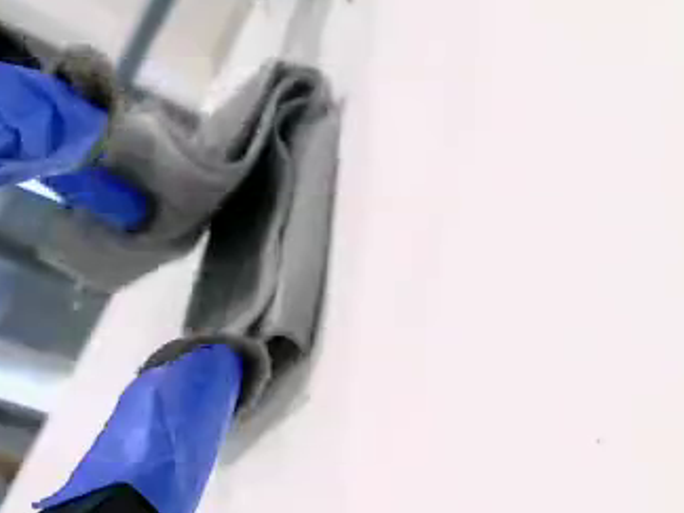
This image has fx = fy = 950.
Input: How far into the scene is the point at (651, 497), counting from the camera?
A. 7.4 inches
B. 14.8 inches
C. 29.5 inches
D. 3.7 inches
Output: A
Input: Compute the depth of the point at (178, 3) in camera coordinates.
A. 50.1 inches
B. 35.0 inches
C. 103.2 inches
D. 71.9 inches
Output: C
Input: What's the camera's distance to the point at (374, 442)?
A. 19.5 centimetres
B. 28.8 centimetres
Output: B
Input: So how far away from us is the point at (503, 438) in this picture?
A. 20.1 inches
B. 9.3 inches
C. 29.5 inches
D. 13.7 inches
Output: B
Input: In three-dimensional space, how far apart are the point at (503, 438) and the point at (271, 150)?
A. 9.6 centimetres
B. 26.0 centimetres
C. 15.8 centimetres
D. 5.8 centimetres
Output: B
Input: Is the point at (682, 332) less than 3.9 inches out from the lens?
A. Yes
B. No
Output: B
